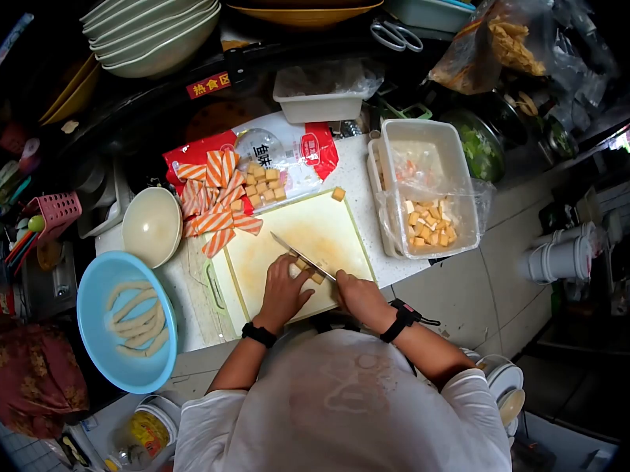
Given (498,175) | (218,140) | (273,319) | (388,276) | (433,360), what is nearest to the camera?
(433,360)

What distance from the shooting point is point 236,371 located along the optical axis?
14.42 inches

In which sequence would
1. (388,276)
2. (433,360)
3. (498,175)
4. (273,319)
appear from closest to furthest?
(433,360) < (273,319) < (388,276) < (498,175)

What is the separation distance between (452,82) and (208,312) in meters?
0.785

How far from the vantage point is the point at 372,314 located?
1.322 feet

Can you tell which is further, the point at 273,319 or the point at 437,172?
the point at 437,172

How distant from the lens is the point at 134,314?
48.0cm

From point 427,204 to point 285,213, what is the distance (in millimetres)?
327

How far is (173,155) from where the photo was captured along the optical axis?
476 mm

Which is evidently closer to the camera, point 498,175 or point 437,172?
point 437,172

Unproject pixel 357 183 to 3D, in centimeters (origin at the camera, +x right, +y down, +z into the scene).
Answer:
(10.8, -13.4, 60.5)

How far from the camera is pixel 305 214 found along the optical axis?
0.566 meters

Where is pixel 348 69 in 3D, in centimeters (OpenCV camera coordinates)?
(8.1, -39.1, 46.7)

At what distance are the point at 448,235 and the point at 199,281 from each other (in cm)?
60.4

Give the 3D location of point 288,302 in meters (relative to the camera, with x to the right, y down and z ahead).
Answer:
(-0.051, 0.129, 0.455)

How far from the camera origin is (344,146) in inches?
24.37

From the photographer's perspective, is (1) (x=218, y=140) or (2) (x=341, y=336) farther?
(1) (x=218, y=140)

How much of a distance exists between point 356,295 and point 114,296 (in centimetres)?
62.6

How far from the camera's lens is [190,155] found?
490mm

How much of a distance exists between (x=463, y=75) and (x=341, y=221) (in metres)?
0.476

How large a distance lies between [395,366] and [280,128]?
21.02 inches

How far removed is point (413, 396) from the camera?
22.8cm

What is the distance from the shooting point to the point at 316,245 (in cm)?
55.6
